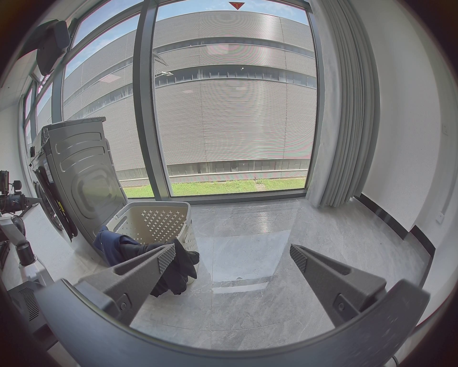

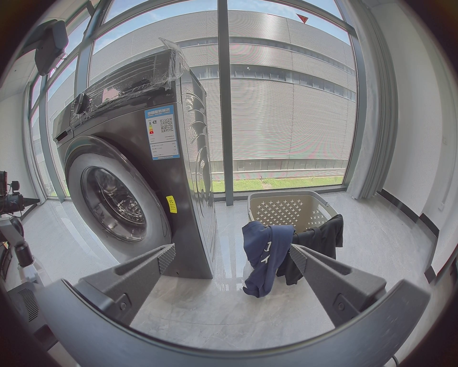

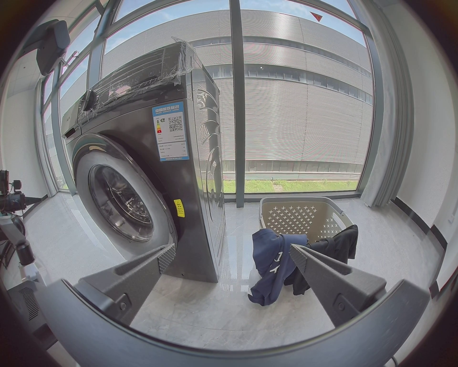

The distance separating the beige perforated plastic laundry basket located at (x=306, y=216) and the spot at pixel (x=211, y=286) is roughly 59.1 cm.
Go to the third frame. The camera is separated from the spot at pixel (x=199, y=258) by 39.2 cm.
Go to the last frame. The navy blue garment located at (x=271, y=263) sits 33.0 cm from the camera.
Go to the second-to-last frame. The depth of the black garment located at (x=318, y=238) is 36.8 cm.
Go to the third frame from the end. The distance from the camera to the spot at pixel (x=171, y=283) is 33.6 cm.
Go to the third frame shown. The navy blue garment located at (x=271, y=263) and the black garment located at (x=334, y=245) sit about 23.1 cm from each other.
